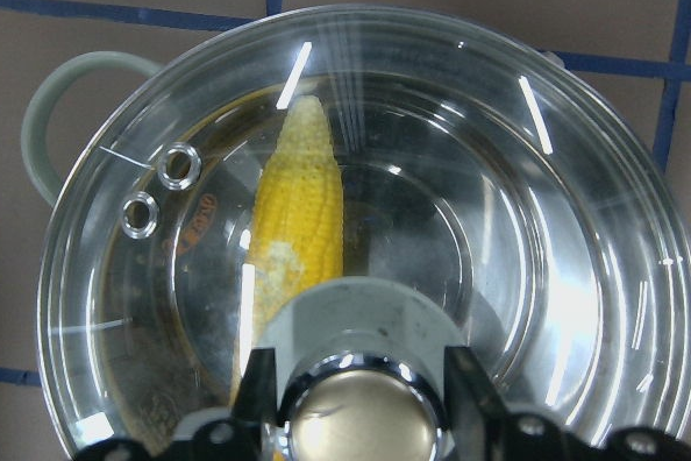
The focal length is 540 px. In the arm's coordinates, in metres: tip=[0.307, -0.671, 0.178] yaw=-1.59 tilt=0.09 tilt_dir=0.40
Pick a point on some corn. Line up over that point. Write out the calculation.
Corn: at (293, 254)
Where the gripper would land: (360, 376)
Error right in the picture ≈ -0.026 m
Error up in the picture ≈ 0.023 m
Picture right, in the arm's axes = (cos(yaw), sin(yaw)) = (cos(-1.59), sin(-1.59)) = (-0.019, -1.000)
Picture up, in the arm's axes = (-sin(yaw), cos(yaw)) = (1.000, -0.019)
Move = error right × picture right + error up × picture up = -0.026 × (-0.019, -1.000) + 0.023 × (1.000, -0.019) = (0.023, 0.026) m
Goal = tip + move = (0.307, -0.671) + (0.023, 0.026) = (0.330, -0.645) m
Distance to move = √(0.023² + 0.026²) = 0.035 m
Already lined up (within 0.02 m)? 0.035 ≥ 0.02, so no
